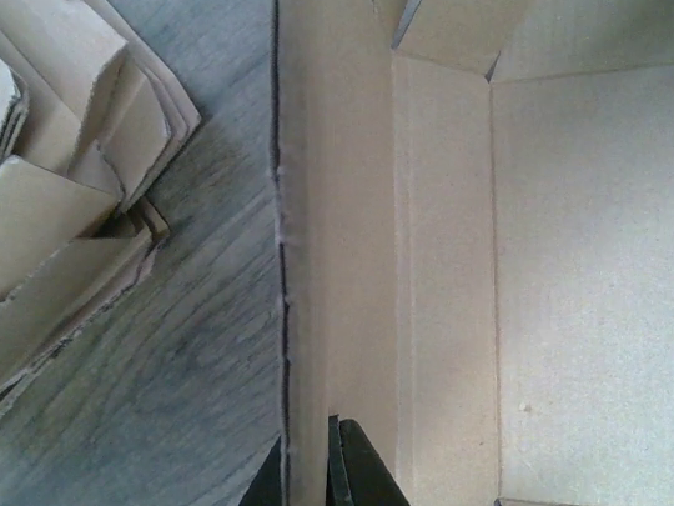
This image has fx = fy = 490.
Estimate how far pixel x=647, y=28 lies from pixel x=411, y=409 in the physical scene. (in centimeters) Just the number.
17.5
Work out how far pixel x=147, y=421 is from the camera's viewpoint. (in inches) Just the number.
9.9
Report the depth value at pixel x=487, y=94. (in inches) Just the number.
8.2
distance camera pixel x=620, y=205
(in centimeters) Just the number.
19.6
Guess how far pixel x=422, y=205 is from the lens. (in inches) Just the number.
7.8
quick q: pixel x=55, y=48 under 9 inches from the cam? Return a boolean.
false
